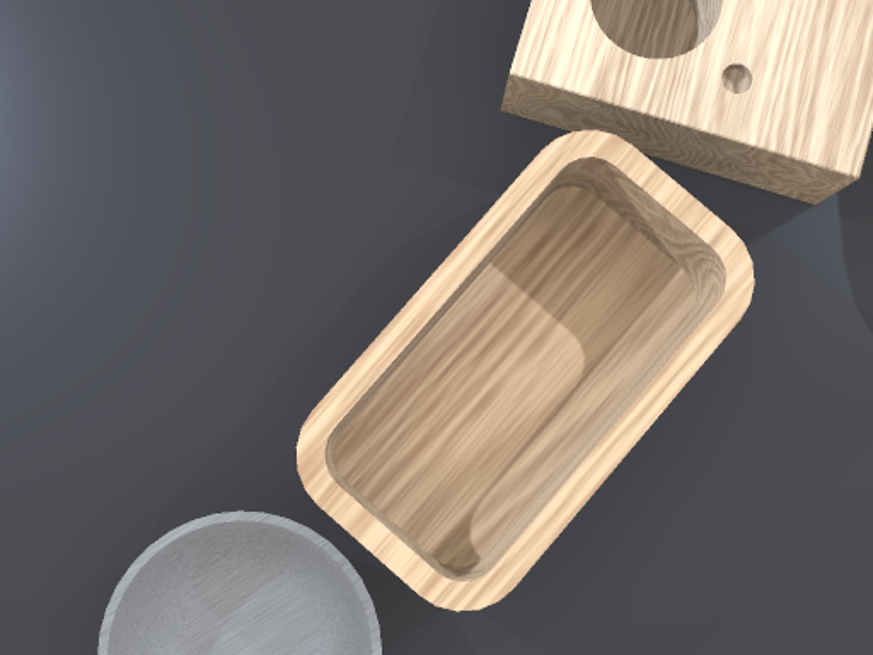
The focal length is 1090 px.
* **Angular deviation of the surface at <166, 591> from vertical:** 40°
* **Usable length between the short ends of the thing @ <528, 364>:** 13.1 cm
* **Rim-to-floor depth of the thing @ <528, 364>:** 4.0 cm
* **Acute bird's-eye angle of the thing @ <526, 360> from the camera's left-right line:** 49°
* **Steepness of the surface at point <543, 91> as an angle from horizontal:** 89°
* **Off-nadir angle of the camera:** 6°
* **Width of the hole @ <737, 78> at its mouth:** 1.0 cm
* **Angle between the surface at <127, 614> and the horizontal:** 67°
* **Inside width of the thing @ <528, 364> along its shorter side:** 6.4 cm
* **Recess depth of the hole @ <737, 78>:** 0.5 cm
